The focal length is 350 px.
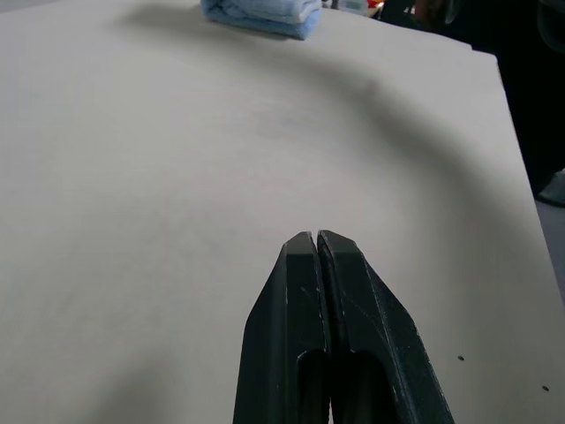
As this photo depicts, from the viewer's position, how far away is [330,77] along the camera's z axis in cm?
38.2

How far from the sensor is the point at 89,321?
14.4cm

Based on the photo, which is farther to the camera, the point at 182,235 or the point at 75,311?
the point at 182,235

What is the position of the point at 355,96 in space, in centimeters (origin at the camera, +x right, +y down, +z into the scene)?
(7.3, -11.7, 34.9)

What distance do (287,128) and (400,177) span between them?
98mm

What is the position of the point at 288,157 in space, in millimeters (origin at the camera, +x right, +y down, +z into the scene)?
(4, -40, 254)

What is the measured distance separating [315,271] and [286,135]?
0.216m

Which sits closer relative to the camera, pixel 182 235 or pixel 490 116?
pixel 182 235

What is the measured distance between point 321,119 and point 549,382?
9.19 inches

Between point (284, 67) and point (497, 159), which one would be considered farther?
point (284, 67)

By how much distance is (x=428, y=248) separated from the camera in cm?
20.4

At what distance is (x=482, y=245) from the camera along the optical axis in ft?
0.702

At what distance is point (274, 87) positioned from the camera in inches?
13.41

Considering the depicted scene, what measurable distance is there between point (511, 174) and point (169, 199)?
10.46 inches

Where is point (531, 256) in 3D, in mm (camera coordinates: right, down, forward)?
(154, 27, 213)

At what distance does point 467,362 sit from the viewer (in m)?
0.155

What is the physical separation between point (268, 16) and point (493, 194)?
364 millimetres

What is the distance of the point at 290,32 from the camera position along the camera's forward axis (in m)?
0.477

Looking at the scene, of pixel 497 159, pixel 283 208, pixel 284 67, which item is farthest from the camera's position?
pixel 284 67

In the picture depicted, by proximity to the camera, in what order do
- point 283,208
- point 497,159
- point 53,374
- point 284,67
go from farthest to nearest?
point 284,67
point 497,159
point 283,208
point 53,374

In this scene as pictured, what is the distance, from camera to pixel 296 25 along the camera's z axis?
0.468 metres

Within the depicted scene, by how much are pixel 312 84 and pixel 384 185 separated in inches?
6.61

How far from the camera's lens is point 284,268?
74mm
